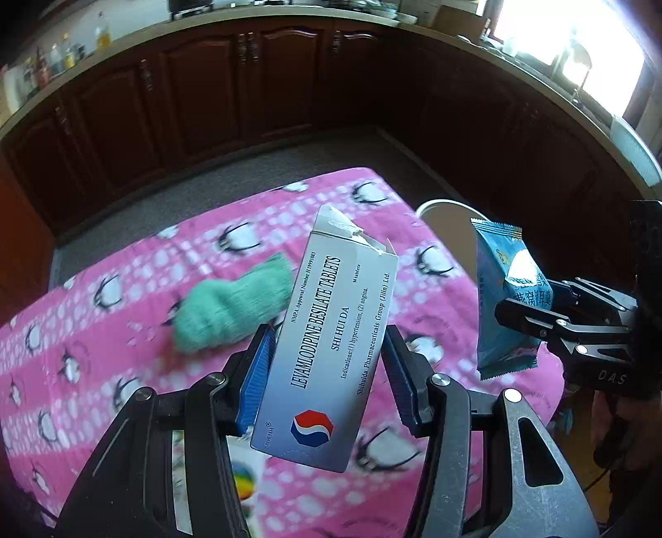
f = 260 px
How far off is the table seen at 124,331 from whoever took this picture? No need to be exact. 0.21 m.
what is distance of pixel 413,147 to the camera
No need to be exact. 1.29 m.
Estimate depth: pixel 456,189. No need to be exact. 1.16 m.
